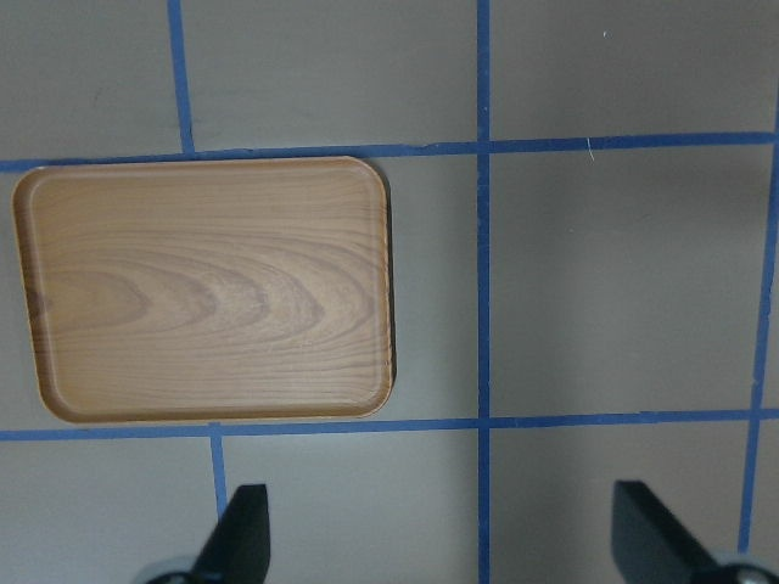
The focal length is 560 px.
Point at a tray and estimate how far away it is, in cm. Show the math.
Location: (201, 291)
Opposite edges: (27, 296), (388, 285)
Size in the image = sqrt((388 - 27)^2 + (296 - 285)^2) = 361 px
Real size: about 31.1 cm
Depth = focal length * real size / size in the image = 560 * 31.1 / 361 = 48.2 cm
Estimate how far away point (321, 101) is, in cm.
45.6
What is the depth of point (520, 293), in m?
0.48
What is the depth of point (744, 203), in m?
0.47
